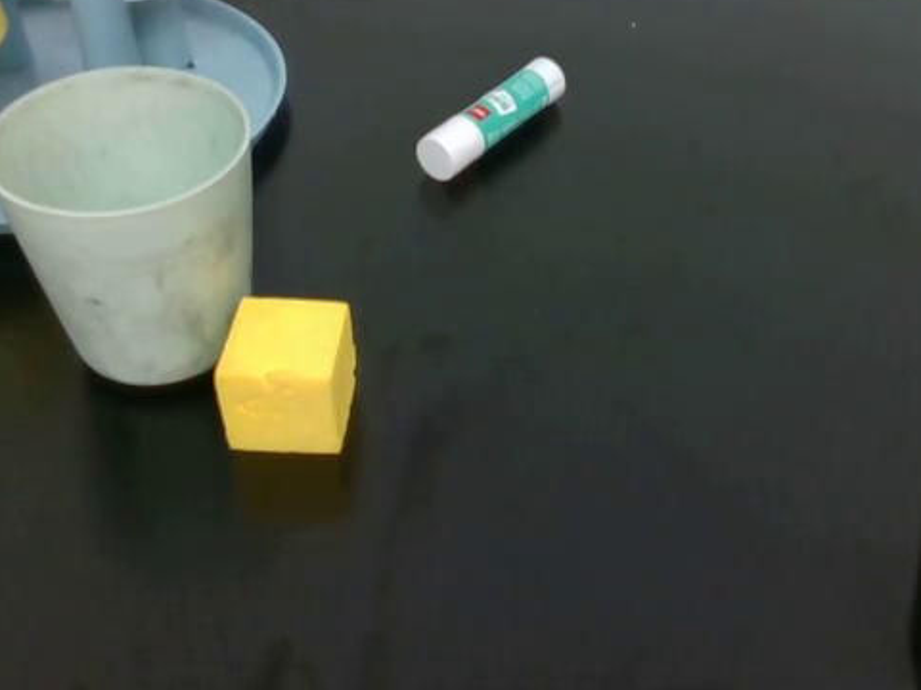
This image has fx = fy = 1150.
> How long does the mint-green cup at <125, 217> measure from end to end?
4.2 in.
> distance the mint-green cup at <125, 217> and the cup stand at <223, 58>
8.5 in.
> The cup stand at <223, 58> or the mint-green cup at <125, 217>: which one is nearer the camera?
The mint-green cup.
